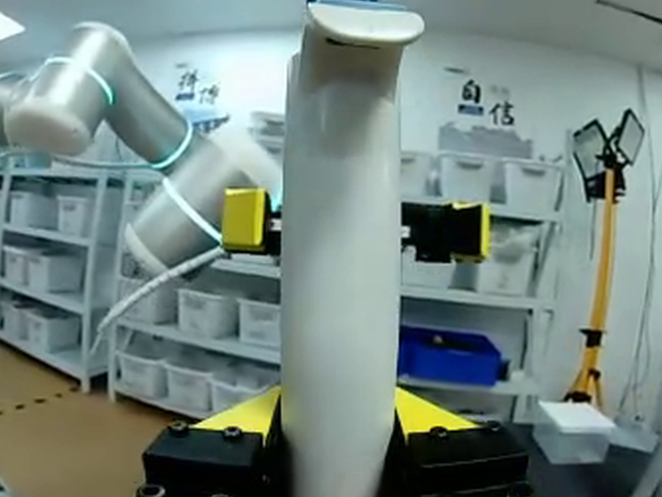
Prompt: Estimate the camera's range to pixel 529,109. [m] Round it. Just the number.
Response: 2.3

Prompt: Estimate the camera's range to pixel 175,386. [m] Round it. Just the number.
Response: 2.0

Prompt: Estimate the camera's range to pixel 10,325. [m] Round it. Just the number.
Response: 2.4

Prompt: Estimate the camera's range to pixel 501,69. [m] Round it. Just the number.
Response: 2.4

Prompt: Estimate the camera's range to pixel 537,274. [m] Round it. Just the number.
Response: 2.1

